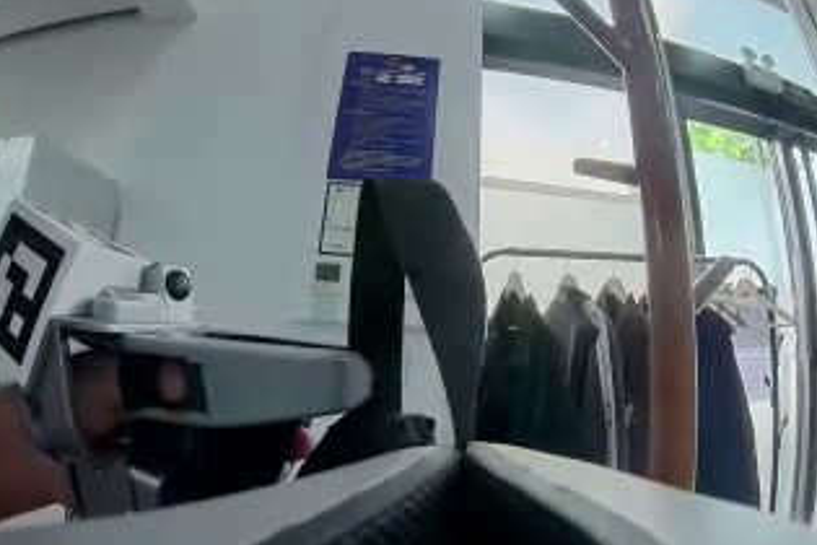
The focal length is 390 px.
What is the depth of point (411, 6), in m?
1.222
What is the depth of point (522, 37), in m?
1.564
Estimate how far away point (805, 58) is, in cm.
219.1
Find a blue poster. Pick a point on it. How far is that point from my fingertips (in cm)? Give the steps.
Where the fingertips would meet: pixel (443, 441), depth ~ 10.7 cm
Blue poster: pixel (390, 94), depth ~ 113.5 cm
Ahead = object depth - fingertip depth = 113.5 - 10.7 = 102.8 cm
Right of the fingertips ~ -23.1 cm
Down from the fingertips ~ -55.4 cm
Straight-line distance = sqrt(ahead**2 + right**2 + down**2) = sqrt(102.8**2 + (-23.1)**2 + (-55.4)**2) = 119.0 cm
